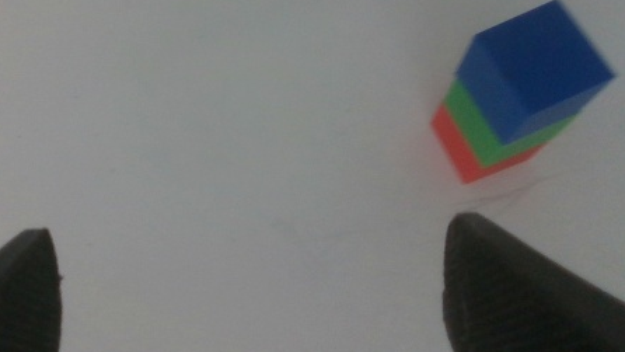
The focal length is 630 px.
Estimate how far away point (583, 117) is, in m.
0.450
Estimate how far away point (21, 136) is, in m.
0.509
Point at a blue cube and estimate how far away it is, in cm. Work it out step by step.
Position in the image: (533, 73)
Edge pixels: (478, 106), (583, 35)
Size in the image = sqrt((583 - 478)^2 + (106 - 35)^2) = 127 px
True size ≈ 6.6 cm
Distance from the camera = focal length * true size / size in the image = 630 * 6.6 / 127 = 32.7 cm
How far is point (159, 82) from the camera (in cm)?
51.0
